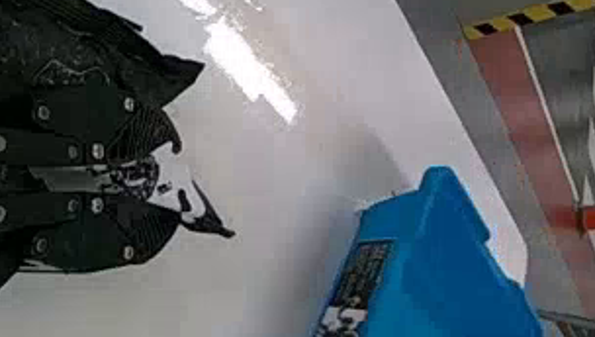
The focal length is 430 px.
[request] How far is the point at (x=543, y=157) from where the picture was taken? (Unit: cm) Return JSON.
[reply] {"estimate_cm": 345.8}
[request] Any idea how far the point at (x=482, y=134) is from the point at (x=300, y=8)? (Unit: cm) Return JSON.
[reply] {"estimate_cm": 251.8}
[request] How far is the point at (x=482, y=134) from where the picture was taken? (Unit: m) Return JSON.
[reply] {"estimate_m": 2.575}
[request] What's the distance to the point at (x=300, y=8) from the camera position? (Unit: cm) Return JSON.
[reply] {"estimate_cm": 33.3}
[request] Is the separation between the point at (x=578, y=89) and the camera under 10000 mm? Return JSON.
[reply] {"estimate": true}
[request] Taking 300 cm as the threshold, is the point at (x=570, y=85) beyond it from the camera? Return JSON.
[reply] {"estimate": true}
